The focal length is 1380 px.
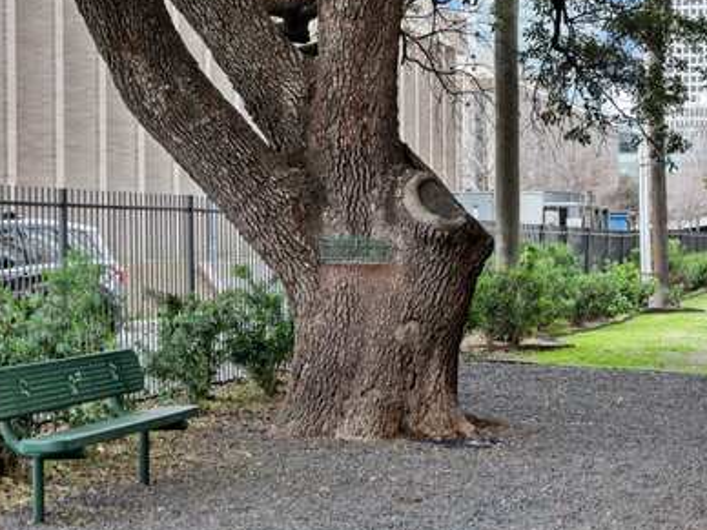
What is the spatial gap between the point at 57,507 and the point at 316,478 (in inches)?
68.2

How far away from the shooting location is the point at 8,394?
7987 millimetres

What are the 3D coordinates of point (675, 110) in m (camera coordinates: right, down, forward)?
(4.23, -2.04, 17.97)

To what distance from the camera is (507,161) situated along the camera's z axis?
68.5 feet

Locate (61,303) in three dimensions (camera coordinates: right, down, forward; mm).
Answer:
(-2088, 273, 9925)

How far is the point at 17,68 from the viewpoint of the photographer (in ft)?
96.0

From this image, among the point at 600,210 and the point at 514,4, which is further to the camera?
the point at 600,210

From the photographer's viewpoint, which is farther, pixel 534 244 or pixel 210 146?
pixel 534 244

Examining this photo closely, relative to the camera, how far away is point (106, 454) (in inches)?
396

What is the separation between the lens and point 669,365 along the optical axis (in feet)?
57.8

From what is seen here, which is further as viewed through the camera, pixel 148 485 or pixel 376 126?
pixel 376 126

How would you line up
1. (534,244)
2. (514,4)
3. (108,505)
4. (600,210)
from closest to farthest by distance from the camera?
(108,505) < (514,4) < (534,244) < (600,210)

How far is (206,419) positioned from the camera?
38.7ft

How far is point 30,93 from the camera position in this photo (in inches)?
1166

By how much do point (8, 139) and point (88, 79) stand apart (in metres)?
3.40

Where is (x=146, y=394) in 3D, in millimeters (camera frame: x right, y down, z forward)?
(-1867, 1169, 12521)

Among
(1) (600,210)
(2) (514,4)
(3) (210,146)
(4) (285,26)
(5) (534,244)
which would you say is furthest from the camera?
(1) (600,210)

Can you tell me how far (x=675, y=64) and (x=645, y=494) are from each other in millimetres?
10035

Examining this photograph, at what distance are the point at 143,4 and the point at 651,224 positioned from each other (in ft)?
71.4

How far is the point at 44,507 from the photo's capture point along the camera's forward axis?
26.3 feet

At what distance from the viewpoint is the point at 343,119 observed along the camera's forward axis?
1078cm

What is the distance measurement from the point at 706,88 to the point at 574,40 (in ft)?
7.47

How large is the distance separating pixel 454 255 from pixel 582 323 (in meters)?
15.1
